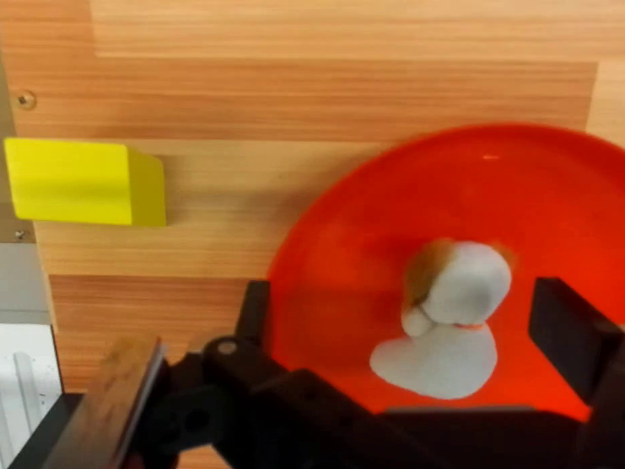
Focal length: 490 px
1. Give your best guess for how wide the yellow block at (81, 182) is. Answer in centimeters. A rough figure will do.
3 cm
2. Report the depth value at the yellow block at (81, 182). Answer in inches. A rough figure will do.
7 in
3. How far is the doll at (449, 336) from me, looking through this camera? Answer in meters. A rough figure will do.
0.20 m
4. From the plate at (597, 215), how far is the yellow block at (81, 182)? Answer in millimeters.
204 mm
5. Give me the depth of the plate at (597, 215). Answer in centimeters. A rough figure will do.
21 cm
